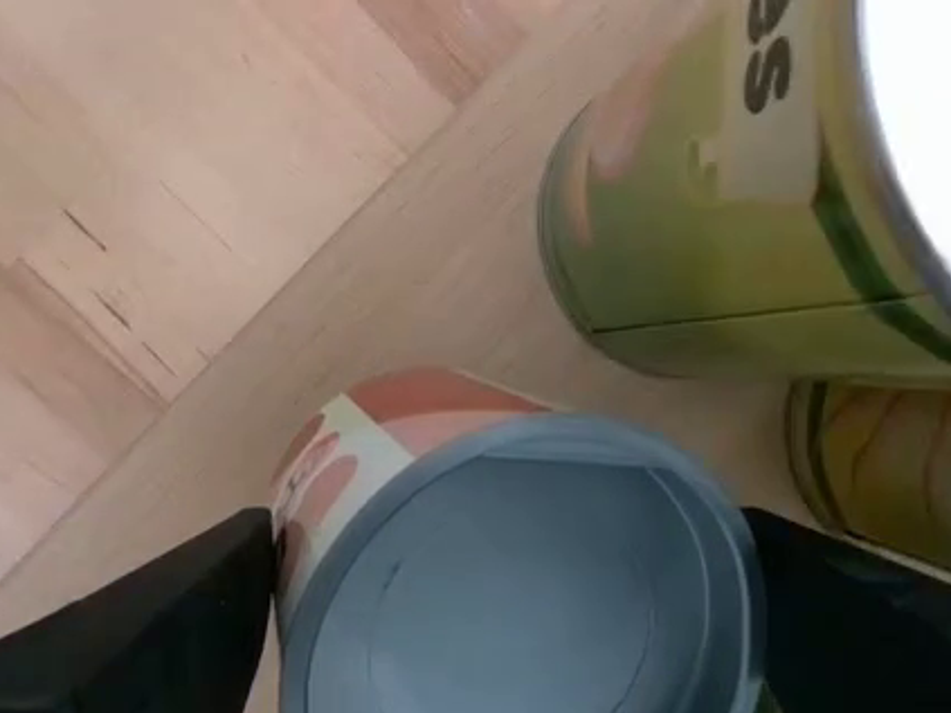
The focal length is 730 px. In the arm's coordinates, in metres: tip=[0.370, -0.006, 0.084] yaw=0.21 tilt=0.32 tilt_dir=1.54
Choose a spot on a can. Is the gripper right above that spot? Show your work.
Can: pixel (844, 203)
Going straight down, the gripper lands at: (513, 533)
Error right in the picture ≈ 0.021 m
Error up in the picture ≈ 0.038 m
Picture right, in the arm's axes = (cos(yaw), sin(yaw)) = (cos(0.21), sin(0.21)) = (0.978, 0.208)
Picture up, in the arm's axes = (-sin(yaw), cos(yaw)) = (-0.208, 0.978)
Move = error right × picture right + error up × picture up = 0.021 × (0.978, 0.208) + 0.038 × (-0.208, 0.978) = (0.013, 0.042) m
New position = tip + move = (0.370, -0.006) + (0.013, 0.042) = (0.383, 0.036) m
Distance to move = √(0.013² + 0.042²) = 0.044 m
Lined up (within 0.02 m)? 0.044 ≥ 0.02, so no
